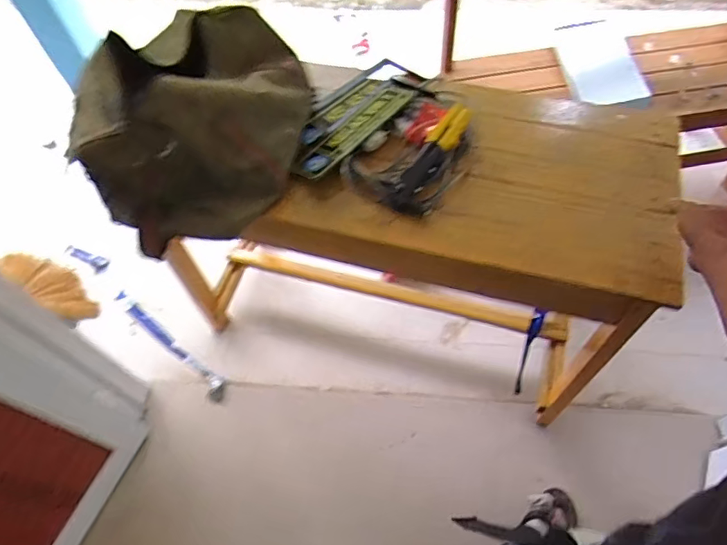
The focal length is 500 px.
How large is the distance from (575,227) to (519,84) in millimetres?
913

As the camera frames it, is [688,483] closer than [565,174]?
No

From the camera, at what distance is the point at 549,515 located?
4.119 ft

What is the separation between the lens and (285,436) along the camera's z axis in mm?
1449

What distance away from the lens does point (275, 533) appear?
139.9 centimetres

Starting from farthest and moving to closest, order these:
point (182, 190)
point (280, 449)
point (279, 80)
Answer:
point (280, 449) → point (279, 80) → point (182, 190)

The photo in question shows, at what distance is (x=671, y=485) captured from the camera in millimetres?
1362

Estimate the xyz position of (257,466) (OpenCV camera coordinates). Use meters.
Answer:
(-0.305, 0.558, 1.438)

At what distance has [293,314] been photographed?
5.197 feet

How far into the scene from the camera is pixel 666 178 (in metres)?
0.929

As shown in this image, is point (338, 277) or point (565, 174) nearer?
point (565, 174)

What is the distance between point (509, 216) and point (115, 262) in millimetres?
1420

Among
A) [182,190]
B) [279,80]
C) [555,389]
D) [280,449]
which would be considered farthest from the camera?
[280,449]

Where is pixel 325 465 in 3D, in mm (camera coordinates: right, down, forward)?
(-110, 560, 1454)

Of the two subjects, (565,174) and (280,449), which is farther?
(280,449)

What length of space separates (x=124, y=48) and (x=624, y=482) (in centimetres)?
158.9

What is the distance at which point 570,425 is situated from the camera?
1.415m

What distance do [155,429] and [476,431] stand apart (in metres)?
0.911

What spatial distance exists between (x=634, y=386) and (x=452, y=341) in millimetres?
545

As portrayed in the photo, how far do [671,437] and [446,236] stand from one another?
3.276ft

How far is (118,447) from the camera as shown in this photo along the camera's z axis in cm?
129.8

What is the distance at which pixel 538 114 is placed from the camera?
1037mm

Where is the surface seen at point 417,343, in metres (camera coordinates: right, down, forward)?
(0.172, 0.225, 1.585)
